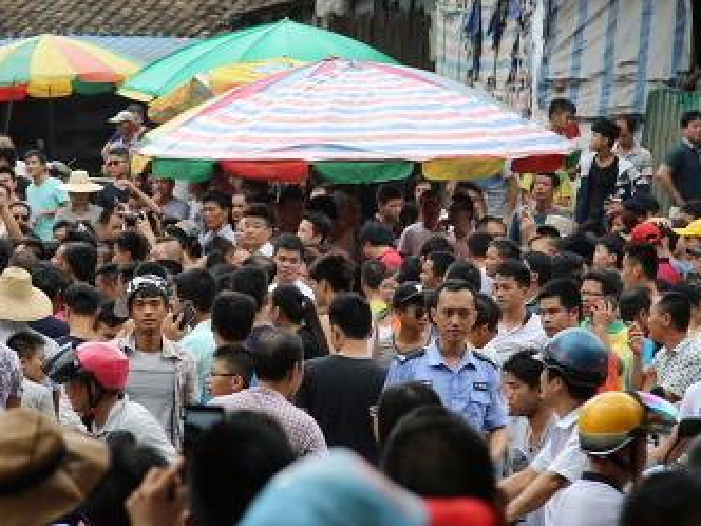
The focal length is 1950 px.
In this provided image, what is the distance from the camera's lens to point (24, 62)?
21.1 metres

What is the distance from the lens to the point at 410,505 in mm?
2559

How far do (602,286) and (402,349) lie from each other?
4.66 ft

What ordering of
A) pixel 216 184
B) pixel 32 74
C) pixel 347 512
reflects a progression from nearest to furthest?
pixel 347 512
pixel 216 184
pixel 32 74

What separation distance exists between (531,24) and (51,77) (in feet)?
17.7

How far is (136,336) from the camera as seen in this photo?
8.46 meters

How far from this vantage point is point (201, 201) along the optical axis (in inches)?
592

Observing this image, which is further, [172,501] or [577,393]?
[577,393]

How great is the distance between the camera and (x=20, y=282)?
9.40 metres

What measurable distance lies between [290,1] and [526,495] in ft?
65.3

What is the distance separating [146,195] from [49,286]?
6542 millimetres

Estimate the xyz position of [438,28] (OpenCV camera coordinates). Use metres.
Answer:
(0.94, -2.51, 20.79)

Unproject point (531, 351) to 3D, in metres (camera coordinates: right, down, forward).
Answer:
(0.69, 0.34, 7.54)

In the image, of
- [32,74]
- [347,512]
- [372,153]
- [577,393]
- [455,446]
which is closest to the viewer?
[347,512]

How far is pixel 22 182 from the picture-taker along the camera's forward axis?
16.7 meters

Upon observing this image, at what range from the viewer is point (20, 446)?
426 centimetres

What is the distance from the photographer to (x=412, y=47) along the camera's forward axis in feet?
71.7

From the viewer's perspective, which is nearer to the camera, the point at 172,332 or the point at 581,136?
the point at 172,332

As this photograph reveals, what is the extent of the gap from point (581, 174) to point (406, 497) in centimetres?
1296

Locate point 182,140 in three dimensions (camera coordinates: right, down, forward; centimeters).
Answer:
(-112, -81, 1290)

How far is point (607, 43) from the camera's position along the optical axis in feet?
58.8

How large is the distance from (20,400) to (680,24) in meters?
10.7

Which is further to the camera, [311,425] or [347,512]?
[311,425]
